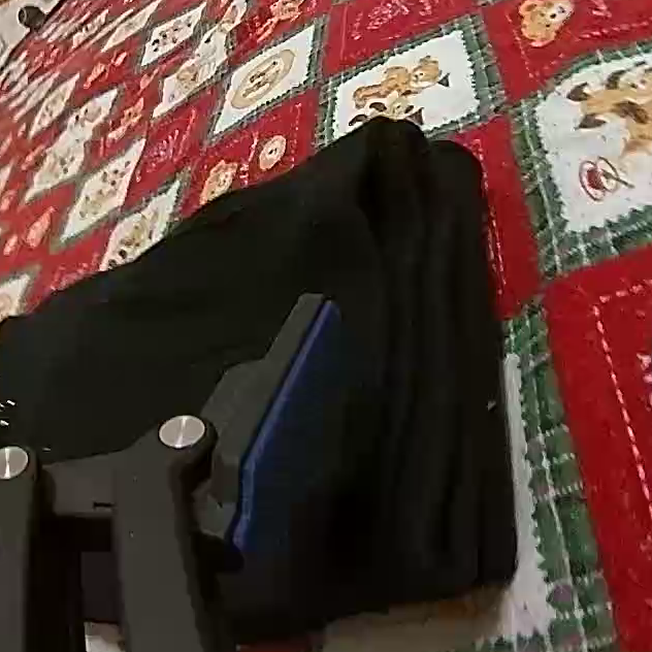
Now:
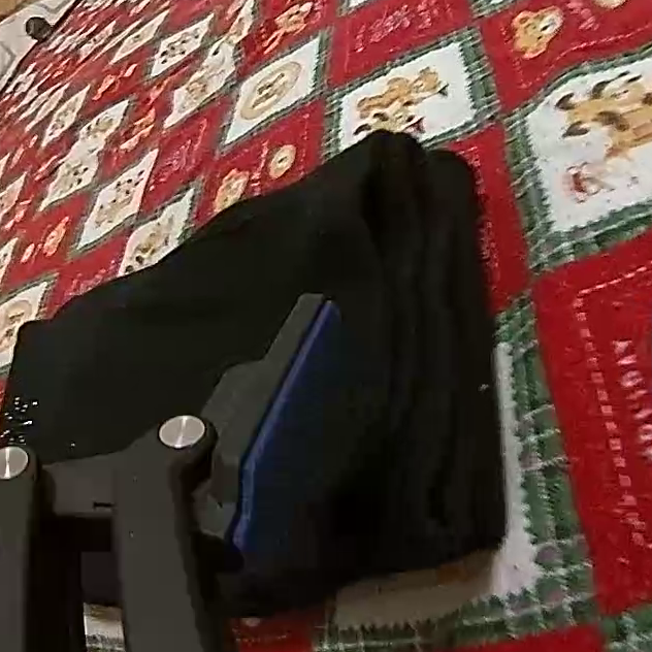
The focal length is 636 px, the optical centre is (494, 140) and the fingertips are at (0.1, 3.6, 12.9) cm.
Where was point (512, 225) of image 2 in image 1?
[520, 224]
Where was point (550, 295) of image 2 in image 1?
[564, 302]
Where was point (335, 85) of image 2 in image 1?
[330, 73]
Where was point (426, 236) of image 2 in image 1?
[429, 226]
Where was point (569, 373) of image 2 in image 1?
[586, 390]
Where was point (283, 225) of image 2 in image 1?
[273, 215]
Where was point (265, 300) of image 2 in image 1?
[253, 292]
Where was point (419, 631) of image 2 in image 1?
out of view
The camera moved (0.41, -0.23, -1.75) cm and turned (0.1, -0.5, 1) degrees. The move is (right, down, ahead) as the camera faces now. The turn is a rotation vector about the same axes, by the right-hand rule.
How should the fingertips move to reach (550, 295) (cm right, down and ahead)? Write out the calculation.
In image 1: (564, 302)
Lens distortion: small
Corrected for the turn = (564, 302) rotated by (-0.1, 0.5, -1) degrees = (572, 302)
Shift in x = 572 - 550 = 22 px
Pixels from centre = 572 - 494 = 78 px
Depth = (focal length * move right - pixels from centre * move ahead) / shift = (636 * 0.41 - 78 * (-1.75)) / 22 = (260.76 - (-136.5)) / 22 = 397.26 / 22 = 18.1 cm
Right of the camera = (x - centre x) * depth / focal length = (550 - 494) * 18.1 / 636 = 1.6 cm
Down from the camera = (y - centre y) * depth / focal length = (295 - 140) * 18.1 / 636 = 4.4 cm
Offset = (right, down, depth) - fingertips = (1.6, 4.4, 18.1) - (0.1, 3.6, 12.9) = (1.5, 0.8, 5.2) cm
Is that point where the fingertips would close? no
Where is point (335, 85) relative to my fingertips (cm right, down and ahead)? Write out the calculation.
In image 1: (330, 73)
Lens distortion: small
Corrected for the turn = (330, 73) rotated by (-0.1, 0.5, -1) degrees = (335, 77)
Shift in y = 77 - 85 = -8 px, too small to triangulate
Depth ≈ 36.0 cm
Right of the camera ≈ -9.2 cm
Down from the camera ≈ -3.2 cm
Offset = (right, down, depth) - fingertips = (-9.2, -3.2, 36.0) - (0.1, 3.6, 12.9) = (-9.3, -6.8, 23.1) cm
Is that point where the fingertips would close? no
